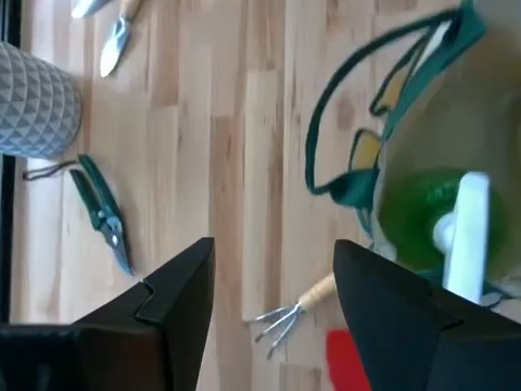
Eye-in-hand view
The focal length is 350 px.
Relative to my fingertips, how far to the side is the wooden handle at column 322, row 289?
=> From here, 71 millimetres right.
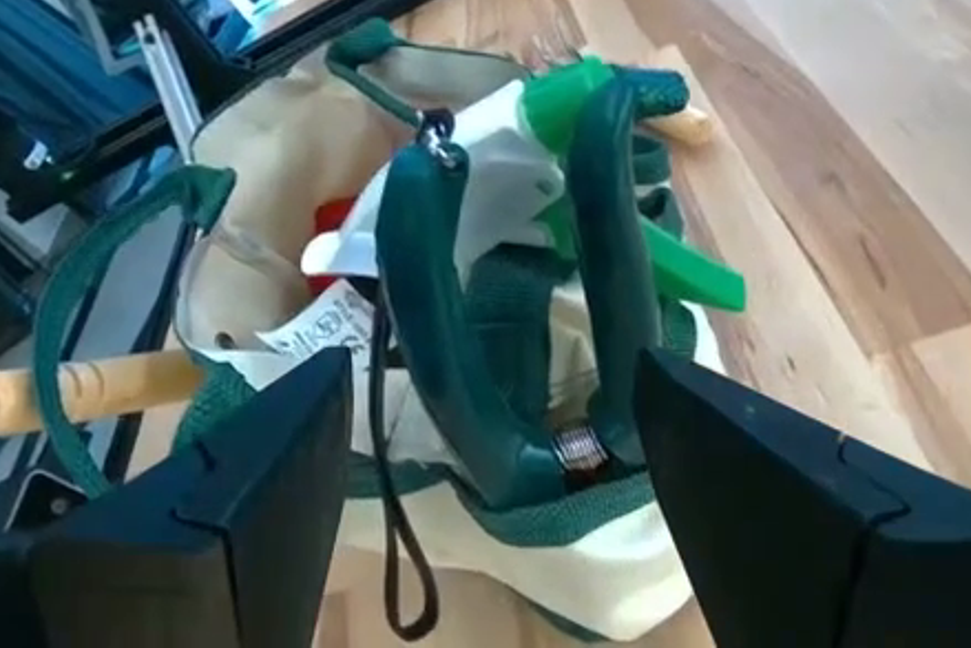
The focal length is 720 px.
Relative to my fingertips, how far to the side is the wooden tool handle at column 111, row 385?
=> From here, 101 millimetres left.
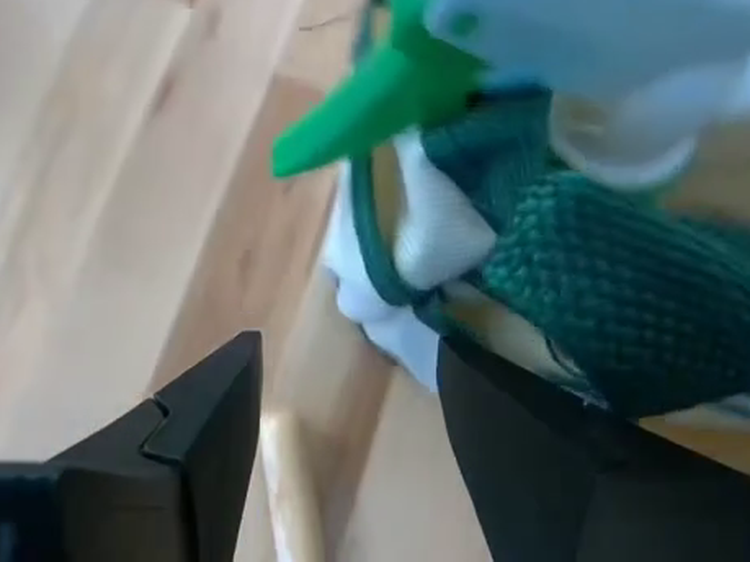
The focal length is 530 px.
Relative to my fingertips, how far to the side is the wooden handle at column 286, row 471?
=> From here, 16 millimetres left.
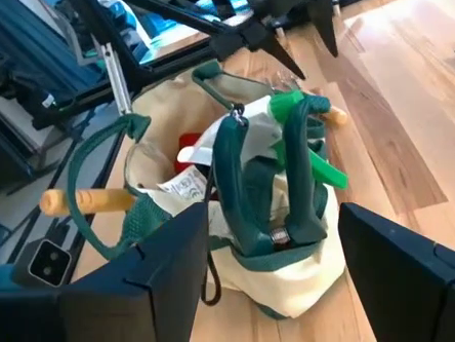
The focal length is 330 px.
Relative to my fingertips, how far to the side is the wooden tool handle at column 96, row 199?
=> From here, 115 millimetres left.
